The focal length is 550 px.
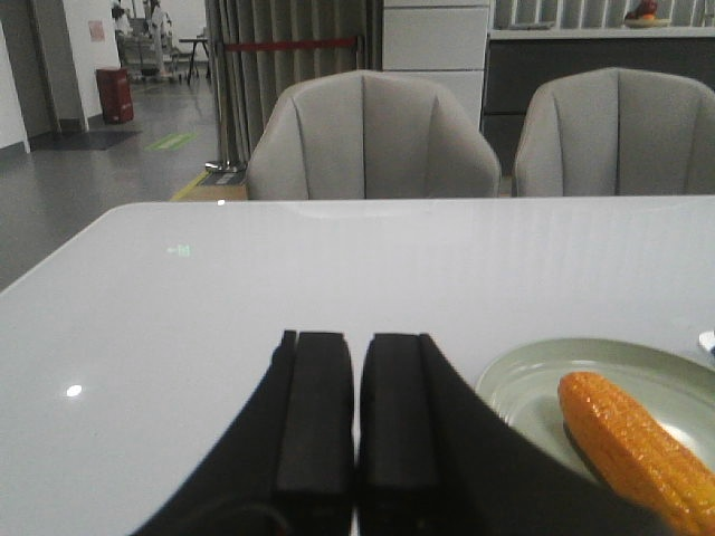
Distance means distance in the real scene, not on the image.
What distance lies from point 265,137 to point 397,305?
1.943ft

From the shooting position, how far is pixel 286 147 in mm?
1045

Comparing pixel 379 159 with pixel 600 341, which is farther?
pixel 379 159

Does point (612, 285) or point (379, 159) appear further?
point (379, 159)

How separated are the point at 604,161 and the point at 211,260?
0.858m

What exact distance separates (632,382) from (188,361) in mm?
353

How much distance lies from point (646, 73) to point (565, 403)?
39.98 inches

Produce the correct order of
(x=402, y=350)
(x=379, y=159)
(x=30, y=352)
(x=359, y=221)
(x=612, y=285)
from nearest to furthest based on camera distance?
(x=402, y=350) < (x=30, y=352) < (x=612, y=285) < (x=359, y=221) < (x=379, y=159)

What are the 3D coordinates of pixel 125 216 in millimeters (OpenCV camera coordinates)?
(-333, -39, 788)

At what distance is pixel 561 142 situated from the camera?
3.648ft

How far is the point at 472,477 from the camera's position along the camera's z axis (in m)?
0.069

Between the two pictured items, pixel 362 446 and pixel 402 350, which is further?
pixel 402 350

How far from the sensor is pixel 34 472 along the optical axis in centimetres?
35.3

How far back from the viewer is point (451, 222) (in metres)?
0.775

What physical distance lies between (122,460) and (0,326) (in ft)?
0.826

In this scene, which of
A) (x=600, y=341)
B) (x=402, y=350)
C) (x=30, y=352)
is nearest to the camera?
(x=402, y=350)

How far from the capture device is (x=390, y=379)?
10.0 centimetres

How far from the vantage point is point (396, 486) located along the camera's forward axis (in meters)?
0.077

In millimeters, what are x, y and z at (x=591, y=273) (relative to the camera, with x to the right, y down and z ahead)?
(259, 33, 612)

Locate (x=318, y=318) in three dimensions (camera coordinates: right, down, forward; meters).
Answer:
(-0.038, 0.073, 0.530)

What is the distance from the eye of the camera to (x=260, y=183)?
3.286 feet

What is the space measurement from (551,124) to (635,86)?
0.657 feet

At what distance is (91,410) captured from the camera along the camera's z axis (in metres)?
0.410
